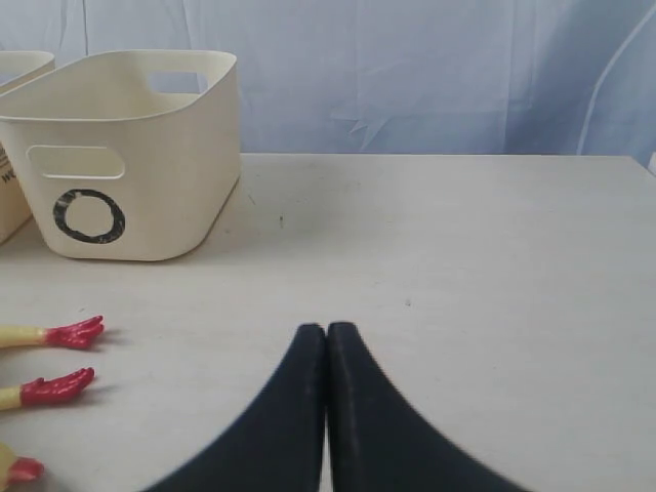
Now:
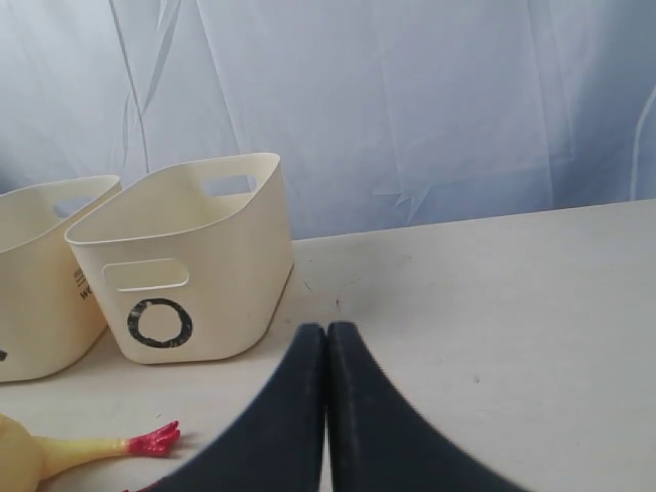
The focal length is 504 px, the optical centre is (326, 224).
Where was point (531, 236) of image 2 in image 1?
[479, 177]
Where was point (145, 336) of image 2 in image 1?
[71, 228]
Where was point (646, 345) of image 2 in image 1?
[569, 288]
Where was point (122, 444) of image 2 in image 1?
[39, 333]
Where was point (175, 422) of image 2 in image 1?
[99, 317]
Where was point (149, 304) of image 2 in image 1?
[78, 195]
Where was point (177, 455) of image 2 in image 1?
[100, 349]
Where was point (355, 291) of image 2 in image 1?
[300, 210]
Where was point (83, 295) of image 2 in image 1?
[5, 178]
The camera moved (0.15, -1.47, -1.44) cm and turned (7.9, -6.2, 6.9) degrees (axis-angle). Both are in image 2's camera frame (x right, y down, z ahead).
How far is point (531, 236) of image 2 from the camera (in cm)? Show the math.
In image 1: (479, 177)
Lens distortion: small
Corrected for the turn = (479, 177) rotated by (-7.9, 6.2, -6.9) degrees = (537, 224)
Shift in y = 224 - 236 = -12 px
Pixels from centre = 224 - 224 = 0 px
Depth = (focal length * move down - pixels from centre * move ahead) / shift = (504 * (-1.47) - 0 * (-1.44)) / (-12) = (-740.88 - 0) / (-12) = -740.88 / (-12) = 61.7 cm
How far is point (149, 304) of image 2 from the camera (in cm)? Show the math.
In image 1: (78, 195)
Lens distortion: small
Corrected for the turn = (78, 195) rotated by (-7.9, 6.2, -6.9) degrees = (144, 290)
Shift in y = 290 - 304 = -14 px
Pixels from centre = 290 - 224 = 66 px
Depth = (focal length * move down - pixels from centre * move ahead) / shift = (504 * (-1.47) - 66 * (-1.44)) / (-14) = (-740.88 - (-95.04)) / (-14) = -645.84 / (-14) = 46.1 cm
